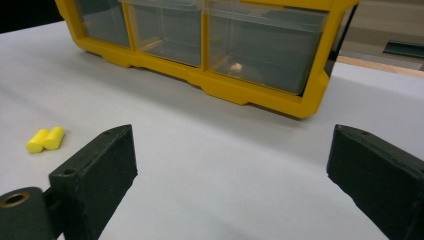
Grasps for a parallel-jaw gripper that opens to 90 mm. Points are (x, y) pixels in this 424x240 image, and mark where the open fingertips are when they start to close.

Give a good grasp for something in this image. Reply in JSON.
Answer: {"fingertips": [[44, 161], [53, 123]]}

